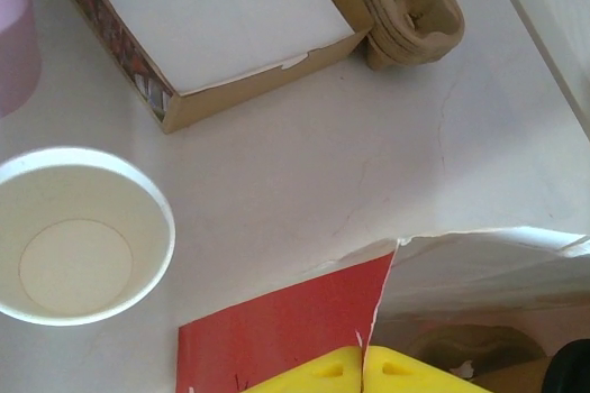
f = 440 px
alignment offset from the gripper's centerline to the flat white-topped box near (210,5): left 12 centimetres, up 6 centimetres
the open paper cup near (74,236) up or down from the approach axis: down
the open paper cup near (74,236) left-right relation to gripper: left
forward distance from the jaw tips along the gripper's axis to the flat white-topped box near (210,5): 33 centimetres
